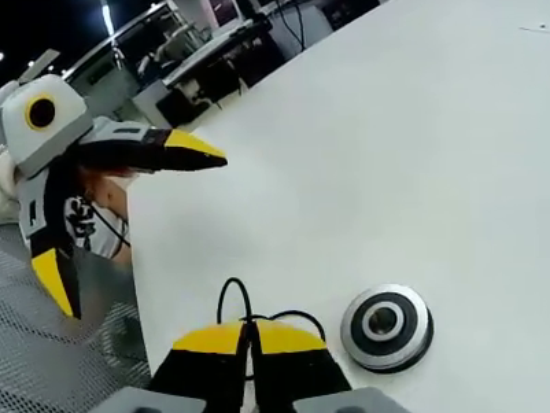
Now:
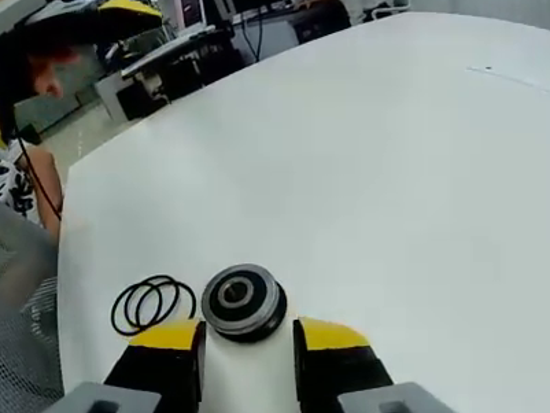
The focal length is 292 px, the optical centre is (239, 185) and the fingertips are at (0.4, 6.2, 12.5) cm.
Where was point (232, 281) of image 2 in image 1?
[376, 307]
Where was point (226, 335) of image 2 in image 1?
[372, 368]
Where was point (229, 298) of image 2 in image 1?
[375, 328]
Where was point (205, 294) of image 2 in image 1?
[342, 323]
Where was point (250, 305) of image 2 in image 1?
[400, 336]
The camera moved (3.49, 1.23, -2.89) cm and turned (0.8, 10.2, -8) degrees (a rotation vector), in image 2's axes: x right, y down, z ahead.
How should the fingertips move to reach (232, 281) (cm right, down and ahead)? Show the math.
Match in image 1: (376, 307)
Lens distortion: too large to triangulate
Depth ≈ 14.9 cm
Right of the camera ≈ -0.4 cm
Down from the camera ≈ 5.1 cm
From the fingertips = (right, down, depth) - fingertips = (-0.4, 5.1, 14.9) - (0.4, 6.2, 12.5) = (-0.8, -1.1, 2.4) cm
Between the fingers? no
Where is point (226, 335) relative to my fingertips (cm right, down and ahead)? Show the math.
Match in image 1: (372, 368)
Lens distortion: too large to triangulate
Depth ≈ 13.5 cm
Right of the camera ≈ -0.6 cm
Down from the camera ≈ 7.7 cm
From the fingertips = (right, down, depth) - fingertips = (-0.6, 7.7, 13.5) - (0.4, 6.2, 12.5) = (-1.0, 1.5, 1.0) cm
Between the fingers? maybe
